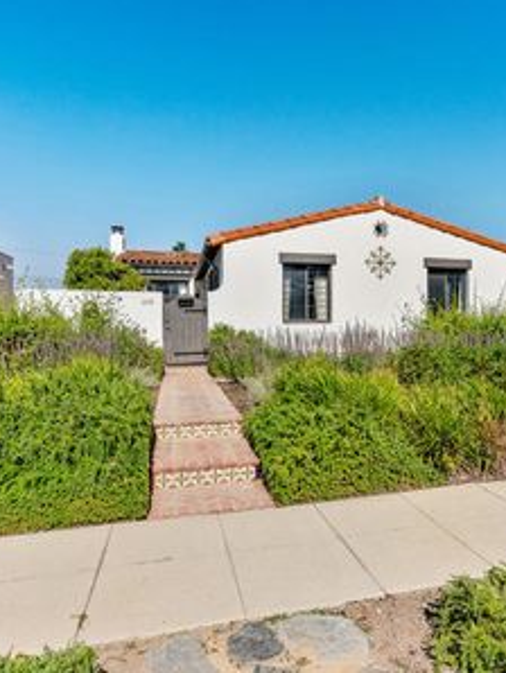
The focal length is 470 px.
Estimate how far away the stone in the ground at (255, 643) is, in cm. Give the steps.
Endpoints: (226, 645), (283, 645)
Actual span ~ 29.6 cm
Apparent span = 283 - 226 = 57 px
Distance from the camera = focal length * actual span / apparent span = 470 * 29.6 / 57 = 244.1 cm
